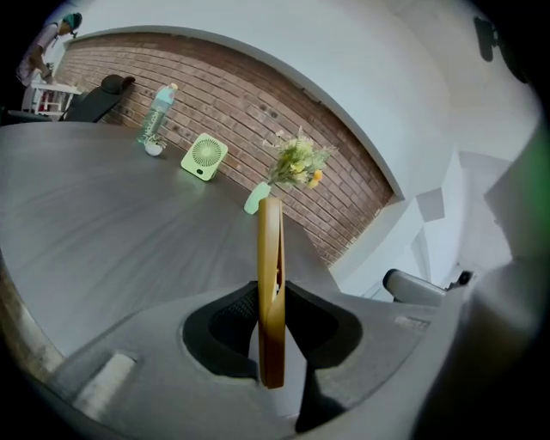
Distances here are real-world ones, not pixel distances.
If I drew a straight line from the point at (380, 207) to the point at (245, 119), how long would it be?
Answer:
About 1.167 m.
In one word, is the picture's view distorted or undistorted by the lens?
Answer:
Distorted
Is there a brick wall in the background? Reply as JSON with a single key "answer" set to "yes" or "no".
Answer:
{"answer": "yes"}
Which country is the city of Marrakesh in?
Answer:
Morocco
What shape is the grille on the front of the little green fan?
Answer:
The grille on the front of the fan is round.
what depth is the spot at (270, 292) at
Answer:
About 0.094 m.
